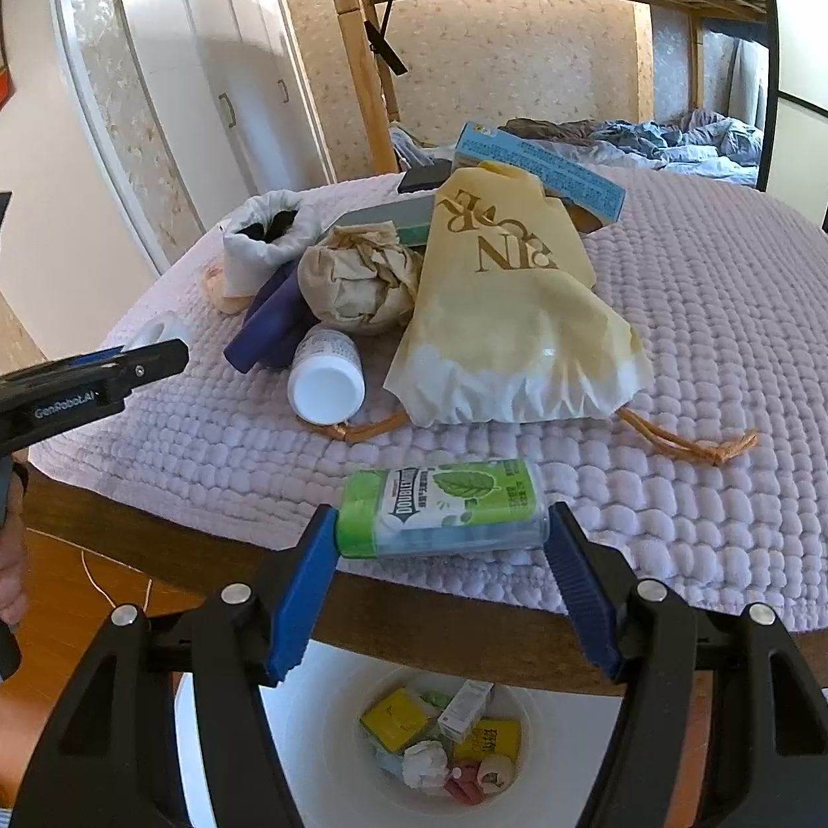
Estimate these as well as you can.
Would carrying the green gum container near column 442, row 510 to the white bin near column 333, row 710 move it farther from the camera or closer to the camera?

farther

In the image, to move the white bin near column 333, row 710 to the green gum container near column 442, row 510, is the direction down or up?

up

